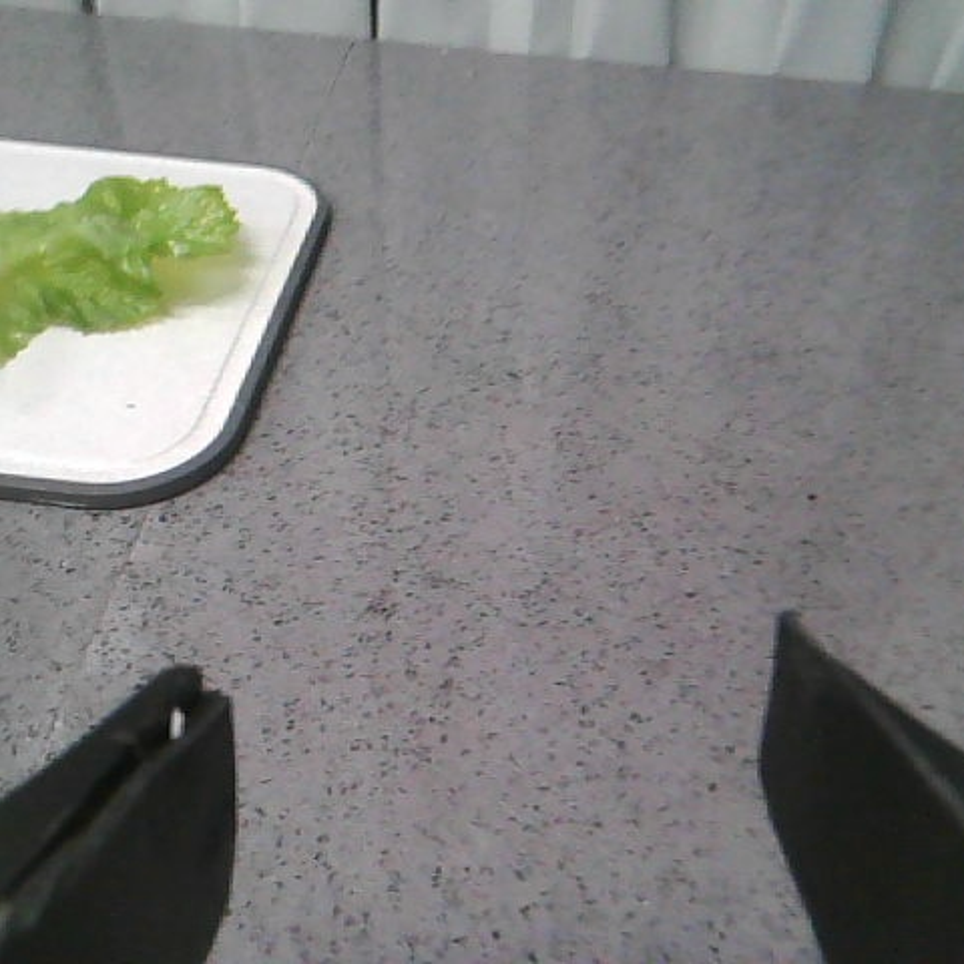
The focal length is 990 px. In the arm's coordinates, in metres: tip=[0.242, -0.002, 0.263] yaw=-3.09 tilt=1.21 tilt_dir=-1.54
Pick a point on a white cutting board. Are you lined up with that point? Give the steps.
White cutting board: at (125, 416)
Where the gripper would land if lowered vertically: below the picture
Gap right in the picture ~ -0.129 m
Gap up in the picture ~ 0.221 m
Picture right, in the arm's axes = (cos(yaw), sin(yaw)) = (cos(-3.09), sin(-3.09)) = (-0.999, -0.052)
Picture up, in the arm's axes = (-sin(yaw), cos(yaw)) = (0.052, -0.999)
Move = gap right * picture right + gap up * picture up = -0.129 * (-0.999, -0.052) + 0.221 * (0.052, -0.999) = (0.140, -0.214) m
New position = tip + move = (0.242, -0.002) + (0.140, -0.214) = (0.382, -0.216) m
Distance to move = sqrt(0.140**2 + (-0.214)**2) = 0.256 m
Lined up (within 0.02 m)? 0.256 >= 0.02, so no
